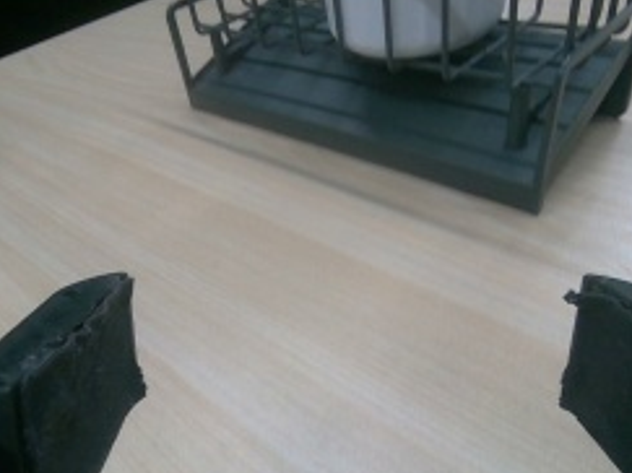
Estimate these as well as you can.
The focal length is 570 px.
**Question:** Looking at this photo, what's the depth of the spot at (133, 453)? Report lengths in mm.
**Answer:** 166 mm

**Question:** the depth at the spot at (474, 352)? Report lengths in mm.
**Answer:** 181 mm

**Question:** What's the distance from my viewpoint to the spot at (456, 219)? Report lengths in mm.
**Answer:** 237 mm

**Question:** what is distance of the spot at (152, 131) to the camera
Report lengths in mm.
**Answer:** 345 mm

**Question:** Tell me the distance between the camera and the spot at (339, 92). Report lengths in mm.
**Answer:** 302 mm

